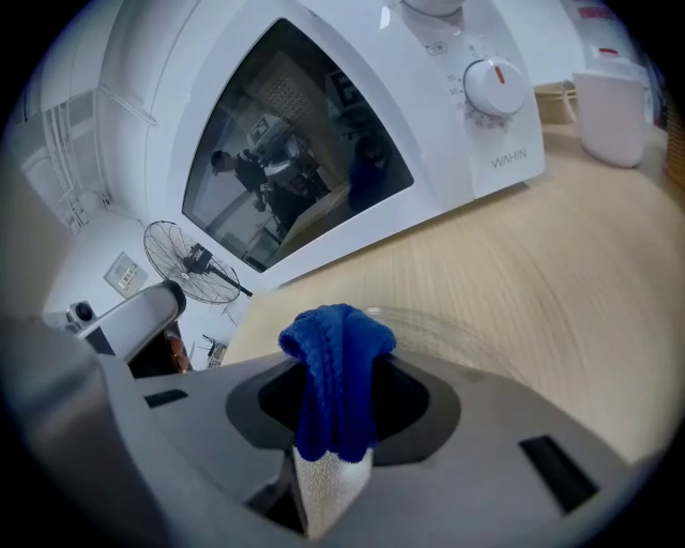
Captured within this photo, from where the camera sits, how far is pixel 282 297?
28.9cm

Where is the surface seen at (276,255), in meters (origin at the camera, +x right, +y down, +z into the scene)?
(-0.100, -0.020, 0.225)

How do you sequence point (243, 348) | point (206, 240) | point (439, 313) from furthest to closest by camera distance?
1. point (243, 348)
2. point (206, 240)
3. point (439, 313)

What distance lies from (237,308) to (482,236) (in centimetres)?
271.7

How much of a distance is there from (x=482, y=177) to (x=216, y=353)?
2.720m

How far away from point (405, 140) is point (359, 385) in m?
0.169

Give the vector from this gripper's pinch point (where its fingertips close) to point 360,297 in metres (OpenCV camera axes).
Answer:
(0.022, -0.024, 0.056)

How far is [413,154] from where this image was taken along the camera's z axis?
4.08 inches

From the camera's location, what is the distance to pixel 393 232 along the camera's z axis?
0.533 ft

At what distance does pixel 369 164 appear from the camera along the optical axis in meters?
0.118

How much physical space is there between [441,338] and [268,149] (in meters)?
0.201

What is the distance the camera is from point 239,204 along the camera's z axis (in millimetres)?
167

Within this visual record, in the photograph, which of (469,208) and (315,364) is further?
(469,208)

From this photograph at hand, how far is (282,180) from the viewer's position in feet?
0.458

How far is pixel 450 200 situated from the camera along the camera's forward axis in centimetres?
12.3

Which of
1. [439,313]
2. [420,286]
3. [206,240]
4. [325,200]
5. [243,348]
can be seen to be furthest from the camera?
[243,348]

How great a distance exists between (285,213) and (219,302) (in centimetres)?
256.2

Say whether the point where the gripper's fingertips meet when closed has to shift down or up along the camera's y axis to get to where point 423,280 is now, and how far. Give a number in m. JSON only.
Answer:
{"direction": "up", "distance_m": 0.043}

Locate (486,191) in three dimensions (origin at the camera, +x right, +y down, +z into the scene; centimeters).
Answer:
(12.3, -6.8, 10.7)

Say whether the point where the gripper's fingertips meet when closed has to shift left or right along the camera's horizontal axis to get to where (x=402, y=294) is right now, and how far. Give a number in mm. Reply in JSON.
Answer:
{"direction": "right", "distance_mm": 56}

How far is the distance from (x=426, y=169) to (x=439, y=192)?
0.023 metres

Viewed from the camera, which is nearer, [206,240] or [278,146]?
[278,146]

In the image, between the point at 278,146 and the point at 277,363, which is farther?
the point at 278,146

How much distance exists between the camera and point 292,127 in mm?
101

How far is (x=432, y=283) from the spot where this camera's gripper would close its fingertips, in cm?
8.8

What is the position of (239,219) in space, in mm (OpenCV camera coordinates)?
(-138, -63, 184)

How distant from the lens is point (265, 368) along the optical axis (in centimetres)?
7.2
